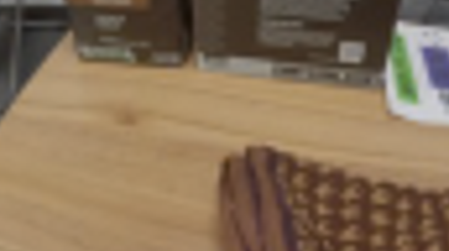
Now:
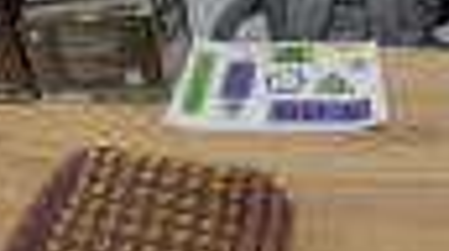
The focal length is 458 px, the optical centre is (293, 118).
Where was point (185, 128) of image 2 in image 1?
[412, 119]
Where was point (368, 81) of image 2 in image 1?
out of view
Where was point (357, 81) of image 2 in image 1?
out of view
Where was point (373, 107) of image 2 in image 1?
out of view
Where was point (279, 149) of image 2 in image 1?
out of view
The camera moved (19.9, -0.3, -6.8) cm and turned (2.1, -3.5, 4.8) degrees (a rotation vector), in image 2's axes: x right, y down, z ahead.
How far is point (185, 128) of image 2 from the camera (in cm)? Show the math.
In image 1: (412, 119)
Lens distortion: small
Without the rotation = (412, 119) rotated by (-2.1, 3.5, -4.8) degrees = (443, 125)
Parallax in x = 443 − 185 = 258 px
Pixels from centre = 443 − 293 = 150 px
Depth = (focal length × move right − pixels from centre × move ahead) / parallax = (458 × 19.9 − 150 × (-6.8)) / 258 = (9114.2 − (-1020)) / 258 = 10134.2 / 258 = 39.3 cm
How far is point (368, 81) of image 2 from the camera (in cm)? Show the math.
In image 1: out of view, so can't triangulate
Depth ≈ 43.1 cm
